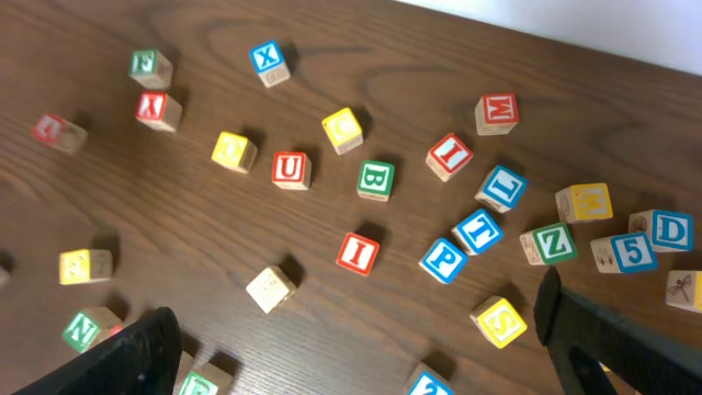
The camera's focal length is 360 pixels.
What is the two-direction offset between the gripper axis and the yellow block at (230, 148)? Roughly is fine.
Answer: 12cm to the left, then 3cm down
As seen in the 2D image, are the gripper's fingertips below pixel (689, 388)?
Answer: no
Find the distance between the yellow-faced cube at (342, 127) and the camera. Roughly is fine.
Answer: 34cm
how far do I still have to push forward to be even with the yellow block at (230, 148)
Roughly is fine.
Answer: 26cm
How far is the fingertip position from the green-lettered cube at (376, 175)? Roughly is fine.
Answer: 24cm
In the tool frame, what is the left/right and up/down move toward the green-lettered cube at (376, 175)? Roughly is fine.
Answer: 3cm to the right, then 5cm down
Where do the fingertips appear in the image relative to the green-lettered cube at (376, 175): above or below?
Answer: below
